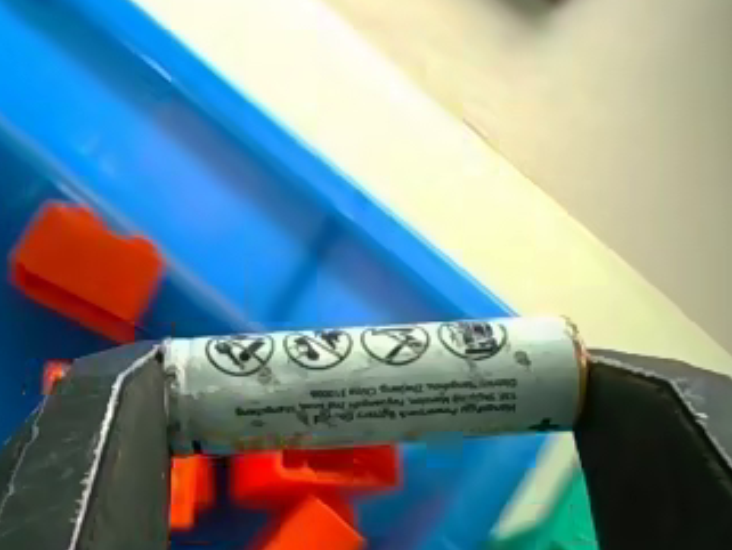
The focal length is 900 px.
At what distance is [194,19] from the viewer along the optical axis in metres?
0.260

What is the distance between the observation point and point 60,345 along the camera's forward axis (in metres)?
0.204

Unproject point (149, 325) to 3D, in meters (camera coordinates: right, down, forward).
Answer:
(-0.052, 0.012, 0.212)

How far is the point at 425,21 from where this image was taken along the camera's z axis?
290 millimetres

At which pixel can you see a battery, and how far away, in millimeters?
[375,382], 105 millimeters

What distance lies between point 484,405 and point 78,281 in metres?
0.124

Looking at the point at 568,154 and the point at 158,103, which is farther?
the point at 568,154

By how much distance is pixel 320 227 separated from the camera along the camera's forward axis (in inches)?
7.24

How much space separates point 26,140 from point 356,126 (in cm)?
9.3

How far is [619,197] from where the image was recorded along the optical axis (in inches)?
11.28

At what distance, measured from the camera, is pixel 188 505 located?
17.9 centimetres

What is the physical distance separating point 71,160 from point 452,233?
10.6cm

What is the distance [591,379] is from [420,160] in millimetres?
169

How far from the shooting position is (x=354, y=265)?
18.5 cm

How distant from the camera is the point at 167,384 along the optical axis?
103 millimetres

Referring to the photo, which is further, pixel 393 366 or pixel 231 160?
pixel 231 160

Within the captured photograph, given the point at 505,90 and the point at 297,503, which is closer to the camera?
the point at 297,503

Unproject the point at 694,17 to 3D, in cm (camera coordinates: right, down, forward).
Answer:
(11.4, -8.9, 33.1)
